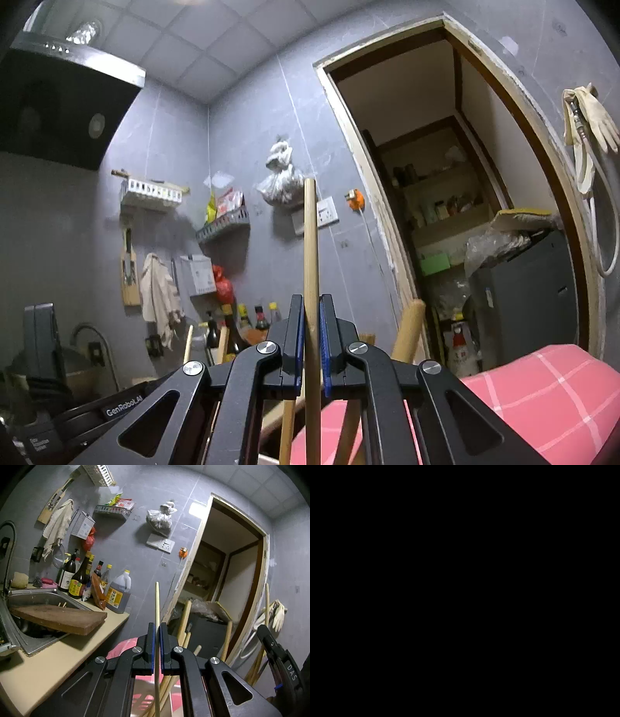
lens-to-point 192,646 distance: 1125 mm
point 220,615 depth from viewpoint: 1199 mm
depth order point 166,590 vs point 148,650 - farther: point 166,590
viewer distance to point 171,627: 1686 mm
